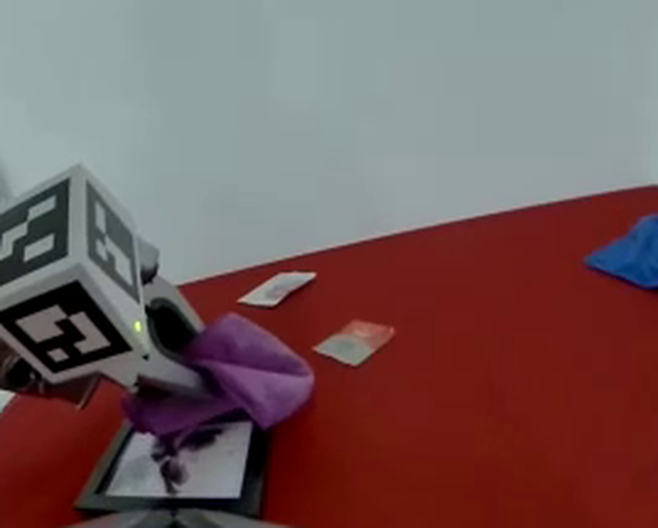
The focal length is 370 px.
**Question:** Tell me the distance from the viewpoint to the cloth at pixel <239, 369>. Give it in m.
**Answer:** around 0.270 m

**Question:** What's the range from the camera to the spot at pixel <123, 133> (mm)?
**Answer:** around 618 mm

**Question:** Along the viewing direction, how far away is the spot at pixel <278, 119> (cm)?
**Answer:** around 65.1 cm

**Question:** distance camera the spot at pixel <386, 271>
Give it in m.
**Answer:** around 0.580 m

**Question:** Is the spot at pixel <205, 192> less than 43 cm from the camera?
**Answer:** no

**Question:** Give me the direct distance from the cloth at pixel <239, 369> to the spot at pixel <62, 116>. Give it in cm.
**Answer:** around 66.0 cm

